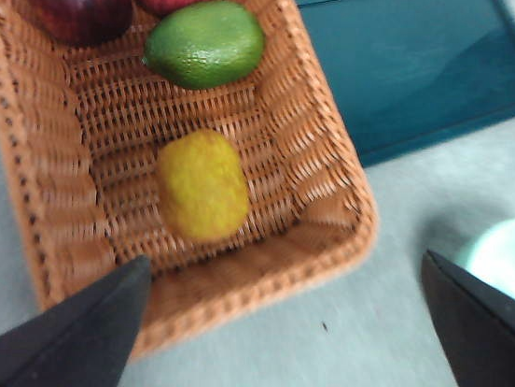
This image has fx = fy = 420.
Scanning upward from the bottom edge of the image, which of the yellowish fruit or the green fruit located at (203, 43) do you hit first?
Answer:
the yellowish fruit
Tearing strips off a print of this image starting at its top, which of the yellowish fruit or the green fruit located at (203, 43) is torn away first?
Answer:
the green fruit
